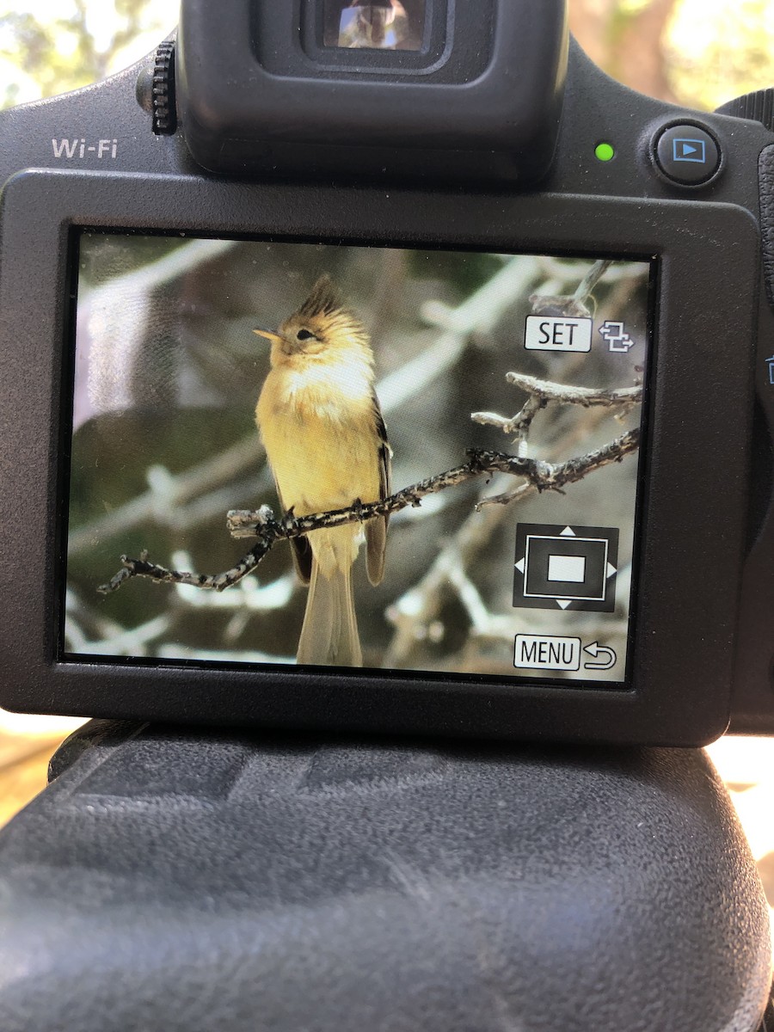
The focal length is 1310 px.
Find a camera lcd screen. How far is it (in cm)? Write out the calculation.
Location: (352, 438)
Endpoints: (71, 442), (636, 475)
Span in the image = √((636 - 71)² + (475 - 442)²) = 566 px
True span ≈ 6.3 cm
Distance = focal length · true span / span in the image = 1310 · 6.3 / 566 = 14.6 cm
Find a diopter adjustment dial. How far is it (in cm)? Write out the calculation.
Location: (164, 91)
Endpoints: (164, 135), (165, 40)
Span in the image = √((165 - 164)² + (135 - 40)²) = 95 px
True span ≈ 1.0 cm
Distance = focal length · true span / span in the image = 1310 · 1.0 / 95 = 13.8 cm
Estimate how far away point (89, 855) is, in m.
0.121
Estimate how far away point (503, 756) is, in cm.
14.7
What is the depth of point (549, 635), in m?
0.147
